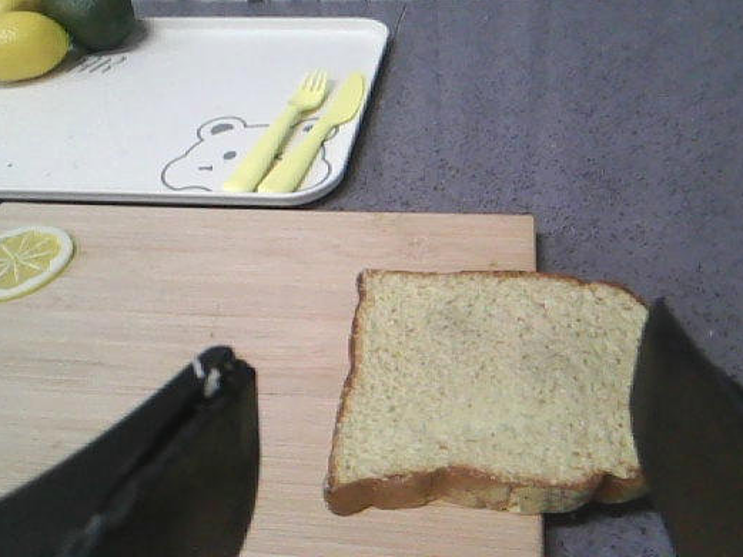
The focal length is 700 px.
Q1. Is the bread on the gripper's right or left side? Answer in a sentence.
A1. Relative to the gripper, the bread is on the right.

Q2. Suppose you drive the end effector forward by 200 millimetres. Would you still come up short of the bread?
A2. no

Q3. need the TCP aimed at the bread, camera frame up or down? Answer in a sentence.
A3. To be aimed dead at the bread, I should move in my camera view down.

